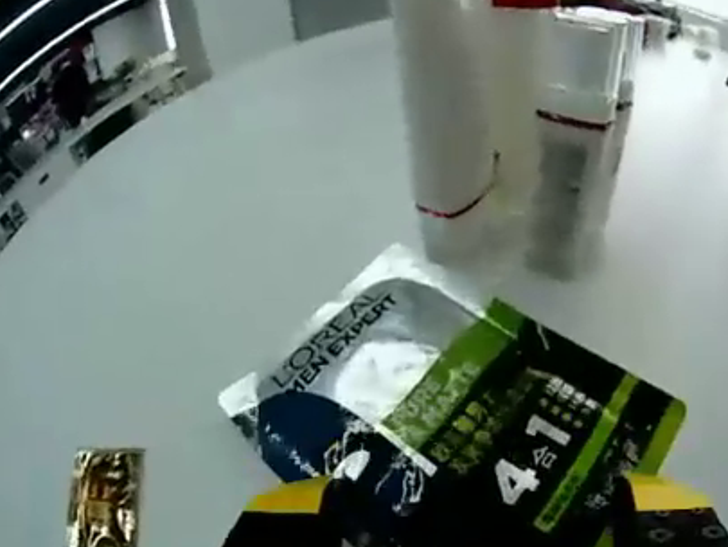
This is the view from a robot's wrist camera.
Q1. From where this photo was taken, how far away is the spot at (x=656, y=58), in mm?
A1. The depth is 529 mm.

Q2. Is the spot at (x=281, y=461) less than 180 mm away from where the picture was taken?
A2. Yes.

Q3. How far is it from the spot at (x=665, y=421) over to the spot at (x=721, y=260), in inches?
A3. My estimate is 5.0 in.

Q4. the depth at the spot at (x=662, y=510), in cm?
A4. It's roughly 5.4 cm from the lens.

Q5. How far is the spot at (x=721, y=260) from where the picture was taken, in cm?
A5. The spot at (x=721, y=260) sits about 14.9 cm away.

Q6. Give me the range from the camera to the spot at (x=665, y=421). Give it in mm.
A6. Looks like 100 mm.

